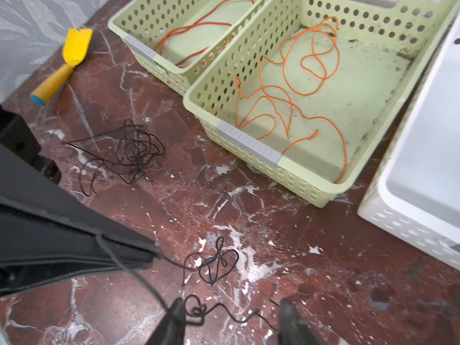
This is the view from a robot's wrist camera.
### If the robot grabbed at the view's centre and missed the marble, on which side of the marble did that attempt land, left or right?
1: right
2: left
2

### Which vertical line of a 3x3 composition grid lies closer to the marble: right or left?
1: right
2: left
1

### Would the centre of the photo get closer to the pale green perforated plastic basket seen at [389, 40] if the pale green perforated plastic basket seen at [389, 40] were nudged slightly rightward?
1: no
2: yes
1

